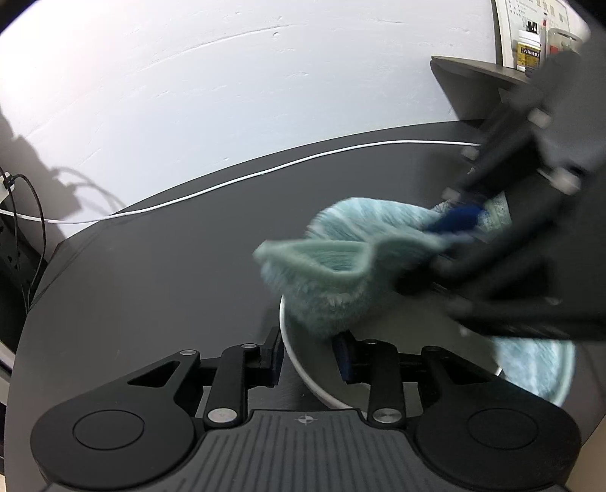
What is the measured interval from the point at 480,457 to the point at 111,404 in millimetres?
88

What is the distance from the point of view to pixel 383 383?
0.246 feet

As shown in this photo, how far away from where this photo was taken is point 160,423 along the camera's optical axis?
0.170 feet

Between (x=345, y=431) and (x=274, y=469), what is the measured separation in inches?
0.75

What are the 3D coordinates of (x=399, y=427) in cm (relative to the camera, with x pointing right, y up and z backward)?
(2.2, -4.0, -5.7)

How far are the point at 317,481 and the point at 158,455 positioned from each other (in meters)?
0.033

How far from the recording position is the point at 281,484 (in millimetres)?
40

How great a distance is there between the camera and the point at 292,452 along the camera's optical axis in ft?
0.159

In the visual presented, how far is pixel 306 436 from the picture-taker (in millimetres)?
53

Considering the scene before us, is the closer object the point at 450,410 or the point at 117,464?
the point at 117,464

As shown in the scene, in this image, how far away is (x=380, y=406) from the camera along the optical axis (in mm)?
65

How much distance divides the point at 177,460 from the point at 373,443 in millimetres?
41

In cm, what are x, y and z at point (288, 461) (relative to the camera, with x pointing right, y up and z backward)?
(-0.4, -3.9, -4.6)

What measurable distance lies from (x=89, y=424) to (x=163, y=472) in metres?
0.026

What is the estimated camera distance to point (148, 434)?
4.7cm

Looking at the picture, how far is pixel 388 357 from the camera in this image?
91 mm

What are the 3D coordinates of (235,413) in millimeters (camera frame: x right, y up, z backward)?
(-18, -37, -62)

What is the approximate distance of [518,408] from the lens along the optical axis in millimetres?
51

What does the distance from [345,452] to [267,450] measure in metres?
0.016
